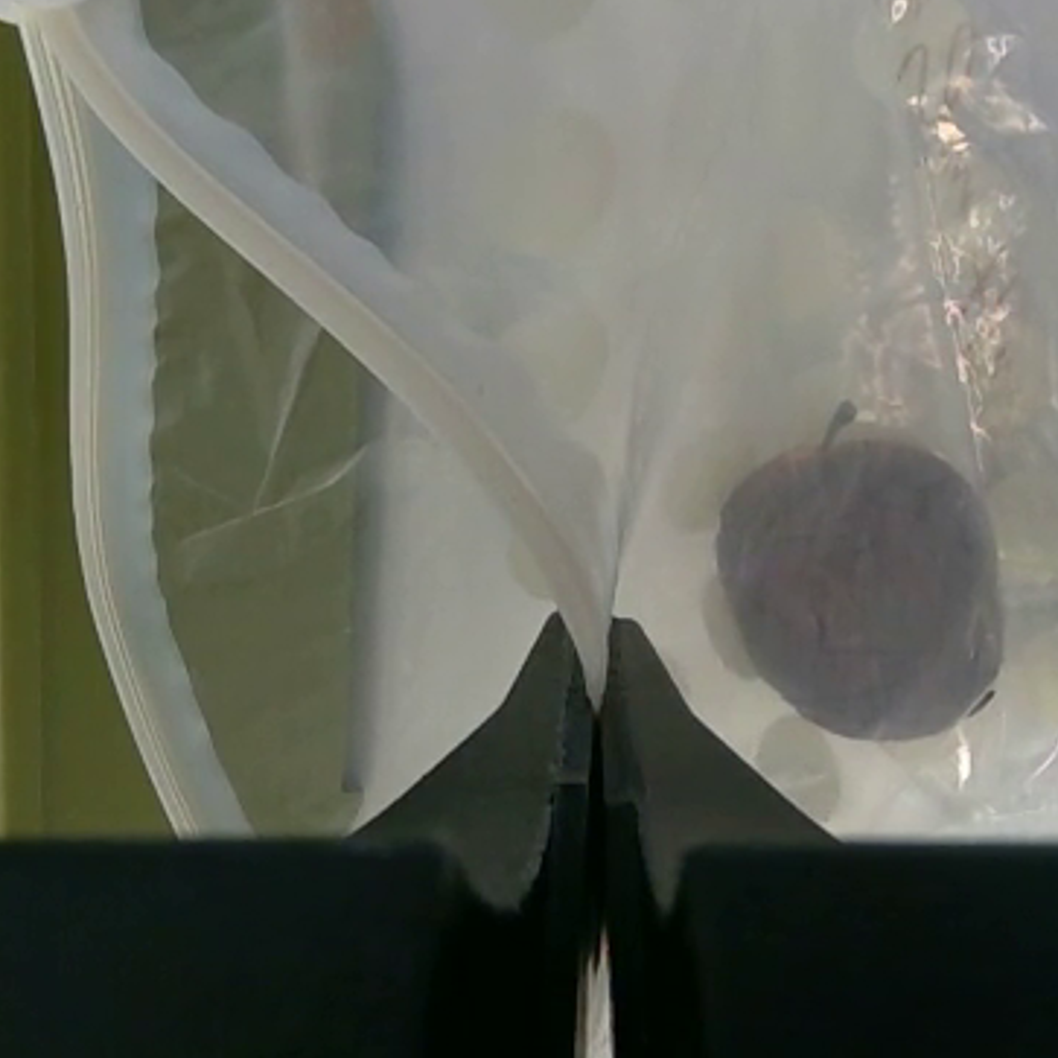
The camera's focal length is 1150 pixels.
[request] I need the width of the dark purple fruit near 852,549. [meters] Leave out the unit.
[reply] 0.065
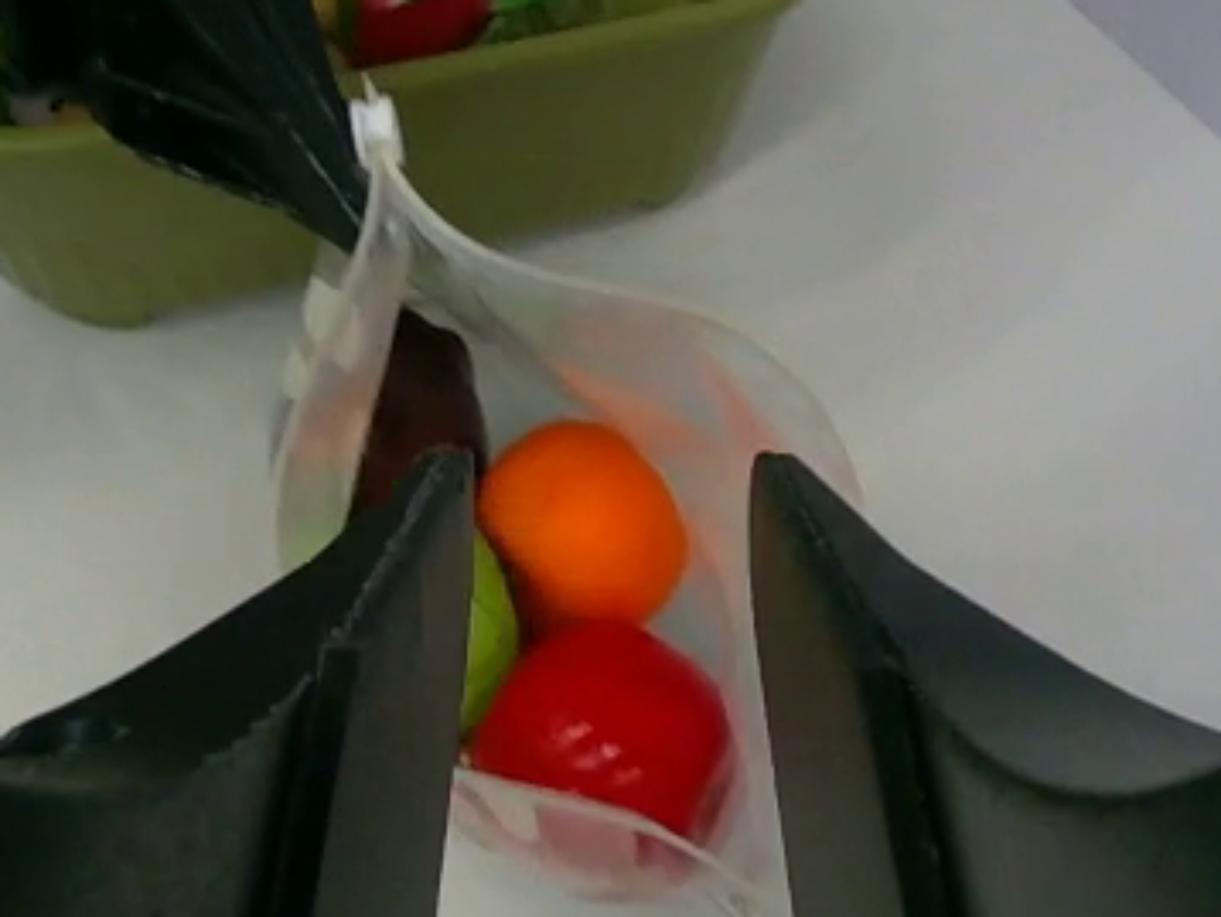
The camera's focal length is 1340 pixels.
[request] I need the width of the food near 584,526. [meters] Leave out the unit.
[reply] 0.059
